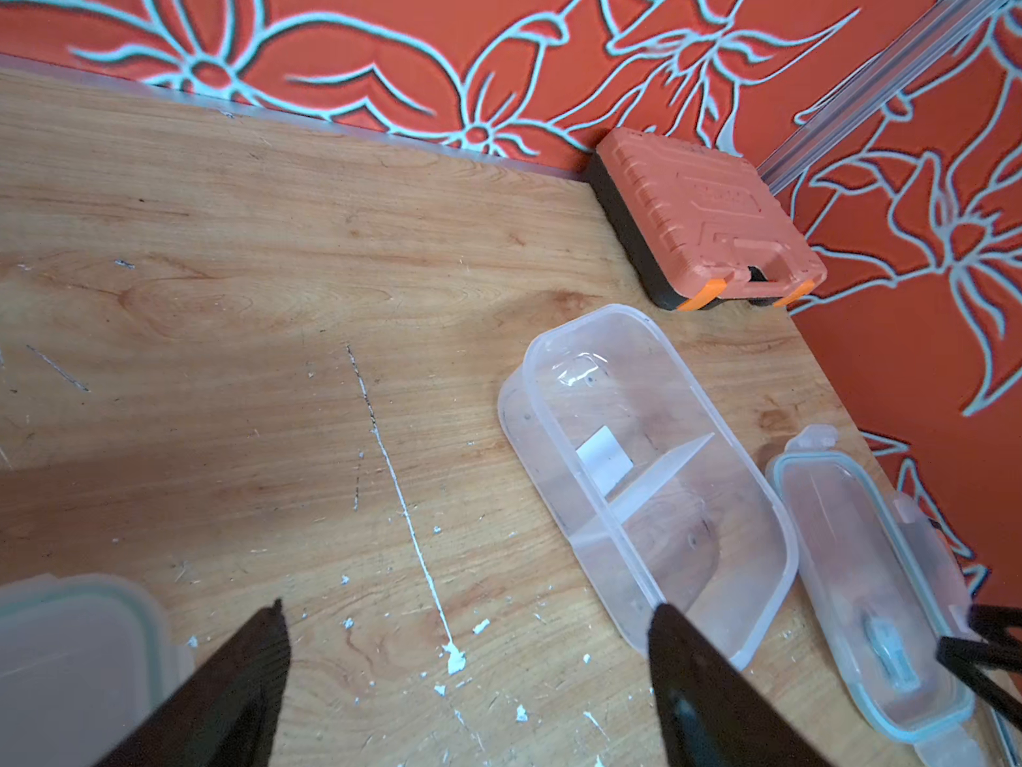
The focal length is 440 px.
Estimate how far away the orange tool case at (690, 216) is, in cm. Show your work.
Real span ≈ 21.6 cm
Endpoints: (627, 128), (753, 303)
Apparent span = √((753 - 627)² + (303 - 128)²) = 216 px
Depth = focal length · real span / apparent span = 440 · 21.6 / 216 = 44.0 cm
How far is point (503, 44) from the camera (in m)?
0.373
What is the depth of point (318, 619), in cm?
20.7
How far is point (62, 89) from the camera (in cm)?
27.1
